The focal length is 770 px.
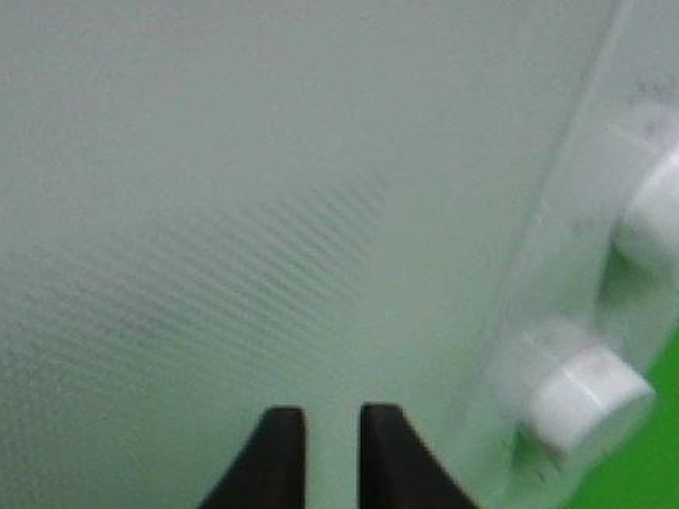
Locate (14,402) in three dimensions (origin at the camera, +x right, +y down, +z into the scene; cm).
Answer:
(-4.5, 2.0, 10.7)

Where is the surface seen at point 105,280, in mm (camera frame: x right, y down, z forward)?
(-31, 3, 103)

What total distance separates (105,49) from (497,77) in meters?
0.07

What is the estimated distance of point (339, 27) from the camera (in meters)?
0.10

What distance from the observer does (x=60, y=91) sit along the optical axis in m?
0.09

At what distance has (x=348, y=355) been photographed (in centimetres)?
14.6

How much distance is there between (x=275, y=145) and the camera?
107mm

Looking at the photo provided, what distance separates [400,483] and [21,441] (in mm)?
57

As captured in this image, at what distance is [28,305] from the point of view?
99 millimetres

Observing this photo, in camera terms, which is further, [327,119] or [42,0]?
[327,119]

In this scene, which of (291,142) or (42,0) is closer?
(42,0)

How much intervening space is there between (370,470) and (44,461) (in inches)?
1.98

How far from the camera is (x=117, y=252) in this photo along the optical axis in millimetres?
102

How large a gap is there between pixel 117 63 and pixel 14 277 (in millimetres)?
30

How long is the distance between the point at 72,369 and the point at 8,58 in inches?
1.82

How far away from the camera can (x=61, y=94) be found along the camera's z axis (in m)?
0.09

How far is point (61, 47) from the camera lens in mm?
84

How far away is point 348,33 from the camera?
0.342 ft

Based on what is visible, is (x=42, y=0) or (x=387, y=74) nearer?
(x=42, y=0)

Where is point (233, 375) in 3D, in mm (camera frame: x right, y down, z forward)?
(-18, 20, 130)
